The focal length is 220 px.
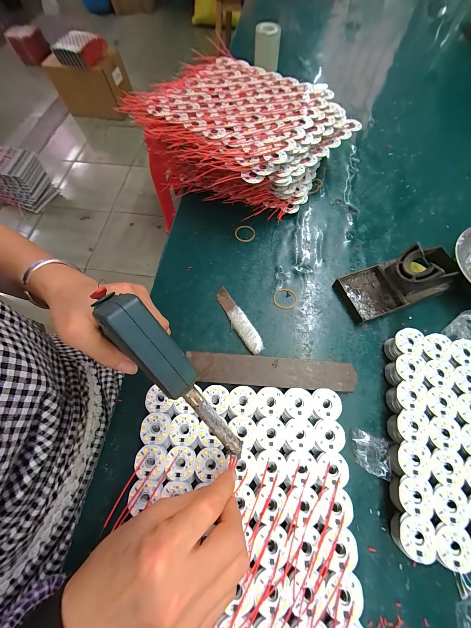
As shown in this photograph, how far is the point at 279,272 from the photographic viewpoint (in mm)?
326

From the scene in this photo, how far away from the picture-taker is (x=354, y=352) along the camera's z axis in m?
0.28

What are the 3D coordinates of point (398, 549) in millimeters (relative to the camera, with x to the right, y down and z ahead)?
(160, 231, 208)

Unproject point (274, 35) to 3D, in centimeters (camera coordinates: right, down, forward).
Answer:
(8.0, -55.4, 44.9)

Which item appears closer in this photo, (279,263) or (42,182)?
(279,263)

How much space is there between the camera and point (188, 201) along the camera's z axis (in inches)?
14.64

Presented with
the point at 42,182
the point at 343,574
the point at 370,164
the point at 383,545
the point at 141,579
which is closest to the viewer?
the point at 141,579

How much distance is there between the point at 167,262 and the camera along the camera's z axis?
33.7 cm

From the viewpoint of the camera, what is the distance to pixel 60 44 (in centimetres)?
118.7

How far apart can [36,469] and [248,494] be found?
214 millimetres

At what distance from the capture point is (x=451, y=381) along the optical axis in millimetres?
236

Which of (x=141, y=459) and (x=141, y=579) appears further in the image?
(x=141, y=459)

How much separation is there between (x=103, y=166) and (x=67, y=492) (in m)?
1.65

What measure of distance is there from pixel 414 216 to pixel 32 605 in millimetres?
611

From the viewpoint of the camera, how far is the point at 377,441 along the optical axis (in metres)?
0.23

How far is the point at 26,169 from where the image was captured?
1141 mm

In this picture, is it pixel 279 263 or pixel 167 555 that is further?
pixel 279 263

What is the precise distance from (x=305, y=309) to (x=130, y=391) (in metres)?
0.26

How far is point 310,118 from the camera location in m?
0.32

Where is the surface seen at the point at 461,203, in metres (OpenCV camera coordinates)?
(0.378, -0.184, 0.359)

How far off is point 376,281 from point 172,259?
297 millimetres

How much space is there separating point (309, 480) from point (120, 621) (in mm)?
167

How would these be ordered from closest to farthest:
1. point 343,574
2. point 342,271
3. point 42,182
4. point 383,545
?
point 343,574 → point 383,545 → point 342,271 → point 42,182
